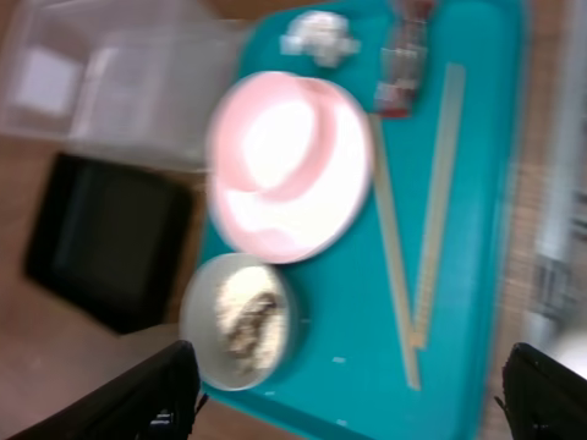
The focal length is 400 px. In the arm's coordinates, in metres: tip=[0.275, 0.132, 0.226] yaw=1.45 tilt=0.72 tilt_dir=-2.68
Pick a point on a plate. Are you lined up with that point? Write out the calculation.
Plate: pixel (336, 199)
Where the gripper would land if lowered vertically: (482, 308)
Gap right in the picture ≈ -0.125 m
Gap up in the picture ≈ 0.094 m
Picture right, in the arm's axes = (cos(yaw), sin(yaw)) = (cos(1.45), sin(1.45)) = (0.121, 0.993)
Picture up, in the arm's axes = (-sin(yaw), cos(yaw)) = (-0.993, 0.121)
Move = gap right * picture right + gap up * picture up = -0.125 * (0.121, 0.993) + 0.094 * (-0.993, 0.121) = (-0.108, -0.113) m
Target = tip + move = (0.275, 0.132) + (-0.108, -0.113) = (0.167, 0.019) m
Distance to move = sqrt((-0.108)^2 + (-0.113)^2) = 0.156 m
Lined up (within 0.02 m)? 0.156 >= 0.02, so no
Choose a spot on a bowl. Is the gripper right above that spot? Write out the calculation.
Bowl: pixel (243, 319)
Where the gripper would land if lowered vertically: (482, 308)
Gap right in the picture ≈ -0.213 m
Gap up in the picture ≈ -0.017 m
Picture right, in the arm's axes = (cos(yaw), sin(yaw)) = (cos(1.45), sin(1.45)) = (0.121, 0.993)
Picture up, in the arm's axes = (-sin(yaw), cos(yaw)) = (-0.993, 0.121)
Move = gap right * picture right + gap up * picture up = -0.213 * (0.121, 0.993) + (-0.017) * (-0.993, 0.121) = (-0.009, -0.214) m
Target = tip + move = (0.275, 0.132) + (-0.009, -0.214) = (0.266, -0.082) m
Distance to move = sqrt((-0.009)^2 + (-0.214)^2) = 0.214 m
Lined up (within 0.02 m)? 0.214 >= 0.02, so no
